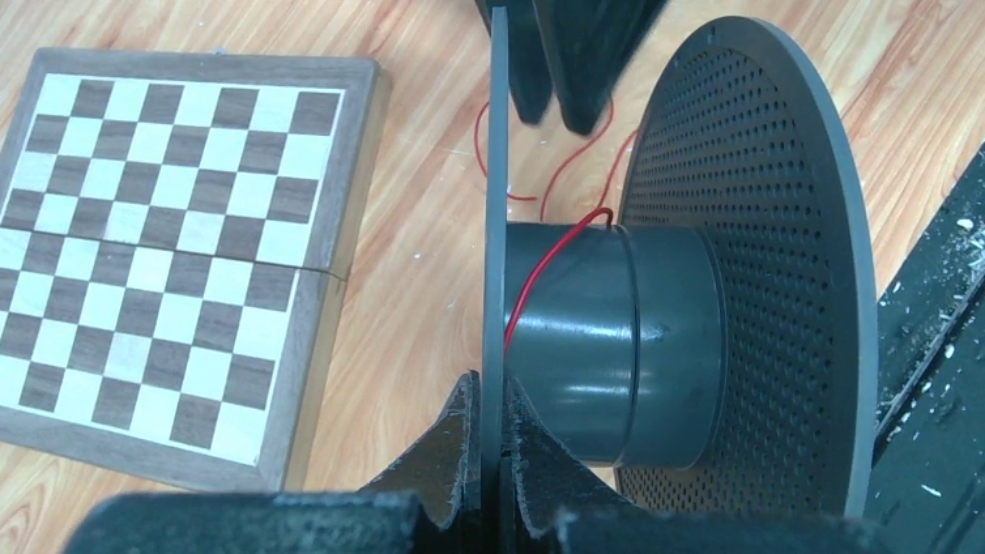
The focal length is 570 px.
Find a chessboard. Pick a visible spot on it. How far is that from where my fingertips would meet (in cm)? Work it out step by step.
Where the fingertips would meet: at (490, 385), depth ≈ 14.9 cm
Chessboard: at (133, 356), depth ≈ 36.0 cm
Ahead = object depth − fingertip depth = 36.0 − 14.9 = 21.1 cm
Right of the fingertips ≈ -23.2 cm
Down from the fingertips ≈ 0.7 cm
Total distance = √(ahead² + right² + down²) = √(21.1² + (-23.2)² + 0.7²) = 31.4 cm
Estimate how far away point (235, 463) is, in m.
0.333
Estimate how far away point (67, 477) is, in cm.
38.4
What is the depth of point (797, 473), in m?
0.115
